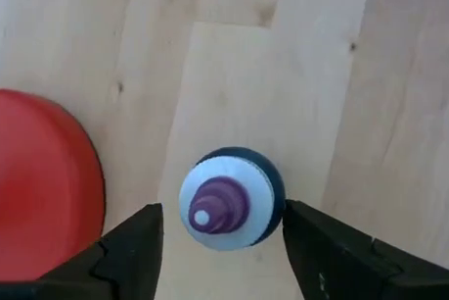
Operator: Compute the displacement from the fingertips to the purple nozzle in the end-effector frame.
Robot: 0.2 cm to the left, then 1.2 cm up, then 1.8 cm back
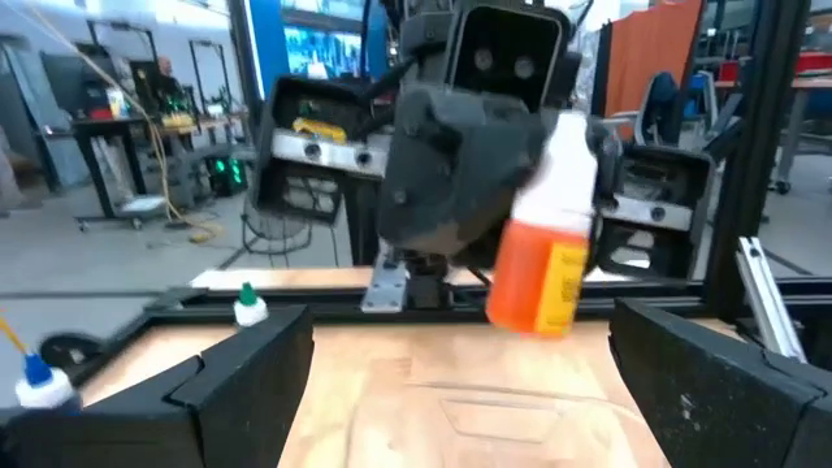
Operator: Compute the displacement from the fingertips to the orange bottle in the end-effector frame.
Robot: 1.5 cm to the right, then 2.6 cm up, then 1.8 cm back
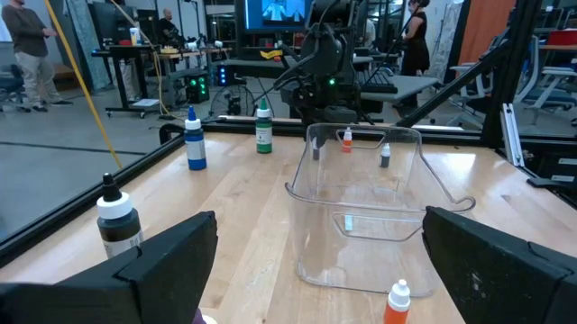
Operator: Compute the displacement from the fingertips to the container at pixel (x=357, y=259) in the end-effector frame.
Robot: 5.5 cm to the right, then 13.0 cm down, then 14.1 cm forward
